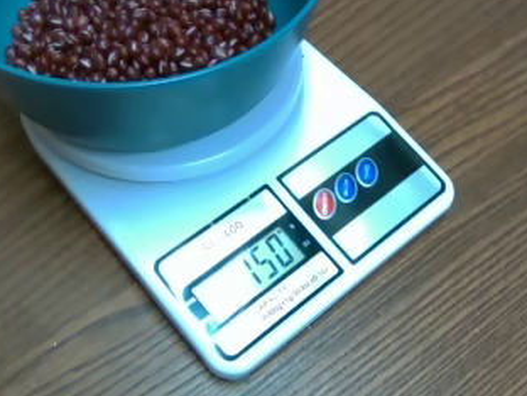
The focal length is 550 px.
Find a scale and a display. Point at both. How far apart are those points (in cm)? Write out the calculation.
Scale: at (252, 219), depth ≈ 25.4 cm
Display: at (274, 256), depth ≈ 24.9 cm
Offset across the image ≈ 2.0 cm
Depth offset = 25.4 - 24.9 = 0.5 cm
Distance = √(offset across the image² + depth offset²) = √(2.0² + 0.5²) = 2.1 cm
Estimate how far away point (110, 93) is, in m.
0.182
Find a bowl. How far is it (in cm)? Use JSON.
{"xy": [124, 115], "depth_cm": 19.7}
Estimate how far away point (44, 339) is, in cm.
24.8
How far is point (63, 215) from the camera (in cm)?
27.5
